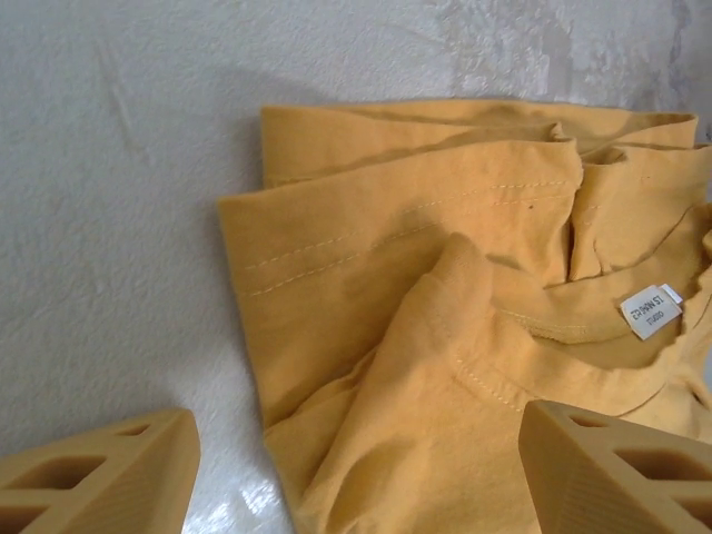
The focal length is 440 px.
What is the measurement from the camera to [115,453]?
0.236ft

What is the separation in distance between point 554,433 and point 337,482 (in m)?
0.051

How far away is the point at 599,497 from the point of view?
2.58 inches

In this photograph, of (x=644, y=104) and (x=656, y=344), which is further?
(x=644, y=104)

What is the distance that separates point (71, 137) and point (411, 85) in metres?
0.091

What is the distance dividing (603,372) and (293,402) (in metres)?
0.112

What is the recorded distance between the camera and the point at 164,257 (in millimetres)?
92

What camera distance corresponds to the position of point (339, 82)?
115mm

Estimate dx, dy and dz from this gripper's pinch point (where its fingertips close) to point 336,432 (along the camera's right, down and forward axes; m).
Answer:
(-0.004, 0.006, 0.010)

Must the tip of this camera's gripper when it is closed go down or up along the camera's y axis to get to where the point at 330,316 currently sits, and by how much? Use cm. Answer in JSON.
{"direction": "up", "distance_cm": 2.1}

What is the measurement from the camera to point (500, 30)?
153 millimetres

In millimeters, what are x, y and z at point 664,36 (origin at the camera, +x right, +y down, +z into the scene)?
(173, -126, 237)

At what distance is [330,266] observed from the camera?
109 mm

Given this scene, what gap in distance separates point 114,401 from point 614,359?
17.0 centimetres

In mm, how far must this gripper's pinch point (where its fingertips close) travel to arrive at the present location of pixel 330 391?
15

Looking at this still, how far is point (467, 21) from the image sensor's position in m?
0.143

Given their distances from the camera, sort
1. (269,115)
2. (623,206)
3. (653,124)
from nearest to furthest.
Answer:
(269,115), (623,206), (653,124)

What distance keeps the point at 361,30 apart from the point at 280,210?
5.8 cm

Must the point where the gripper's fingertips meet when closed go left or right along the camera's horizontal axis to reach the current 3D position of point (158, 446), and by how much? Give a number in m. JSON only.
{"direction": "left", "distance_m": 0.036}

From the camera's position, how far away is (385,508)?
109mm

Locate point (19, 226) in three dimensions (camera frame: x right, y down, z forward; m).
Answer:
(-0.060, -0.007, 0.077)

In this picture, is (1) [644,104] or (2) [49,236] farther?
(1) [644,104]

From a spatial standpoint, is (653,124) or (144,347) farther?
(653,124)

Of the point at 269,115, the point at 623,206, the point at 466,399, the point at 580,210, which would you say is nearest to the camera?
the point at 269,115

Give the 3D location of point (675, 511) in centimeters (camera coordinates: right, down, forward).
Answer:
(4.1, 3.1, 5.5)

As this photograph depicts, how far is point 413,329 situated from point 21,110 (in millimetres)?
92

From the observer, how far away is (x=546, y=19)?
6.68 inches
